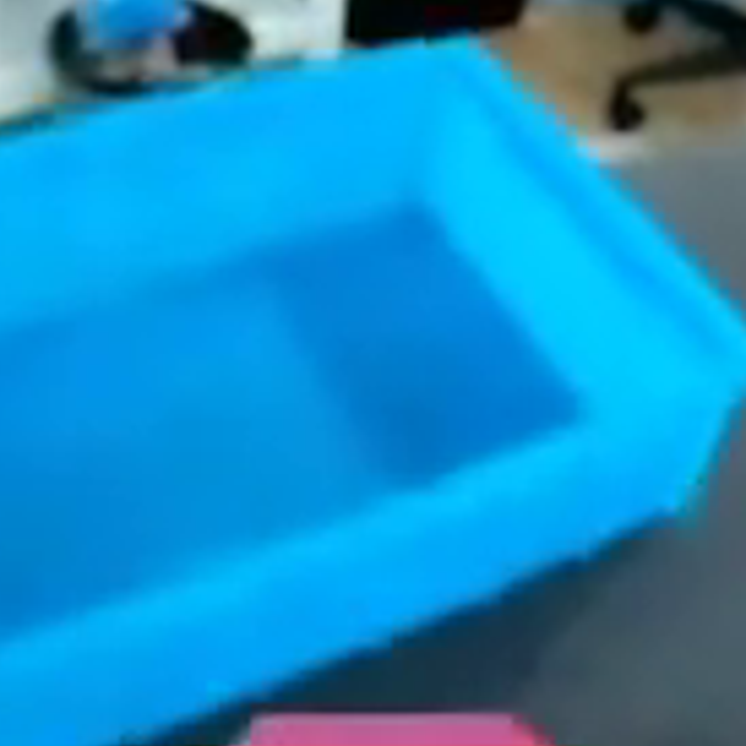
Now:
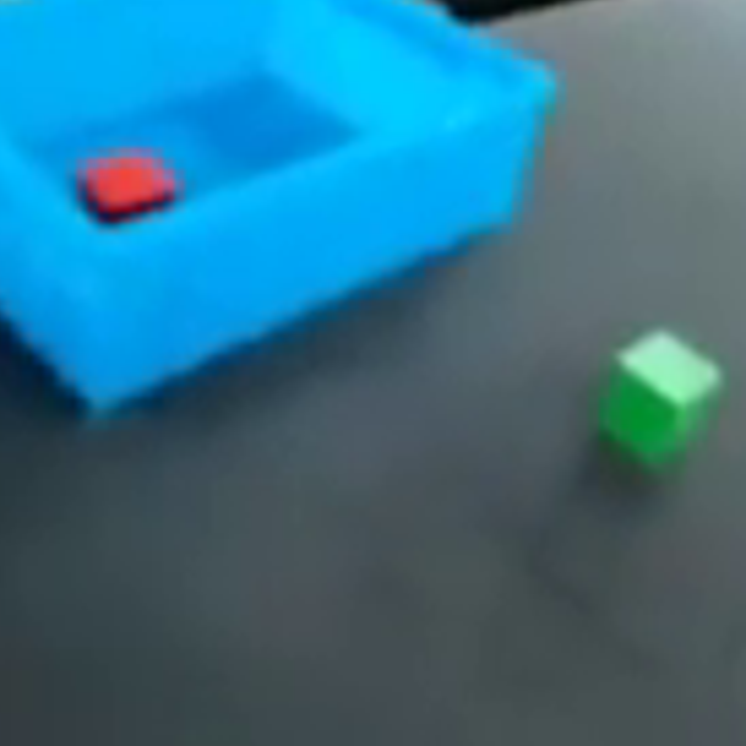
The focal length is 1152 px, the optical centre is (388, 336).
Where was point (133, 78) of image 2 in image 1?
[230, 225]
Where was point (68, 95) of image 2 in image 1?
[131, 250]
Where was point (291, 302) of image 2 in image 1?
[324, 647]
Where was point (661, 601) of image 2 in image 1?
out of view
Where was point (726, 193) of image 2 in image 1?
out of view
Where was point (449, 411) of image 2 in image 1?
out of view
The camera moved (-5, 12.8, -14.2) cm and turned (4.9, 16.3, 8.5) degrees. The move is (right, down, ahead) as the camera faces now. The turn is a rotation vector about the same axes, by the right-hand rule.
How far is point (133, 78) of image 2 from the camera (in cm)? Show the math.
Match in image 1: (230, 225)
Lens distortion: too large to triangulate
Depth ≈ 50.5 cm
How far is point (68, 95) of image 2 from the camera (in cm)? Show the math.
Match in image 1: (131, 250)
Lens distortion: too large to triangulate
Depth ≈ 48.0 cm
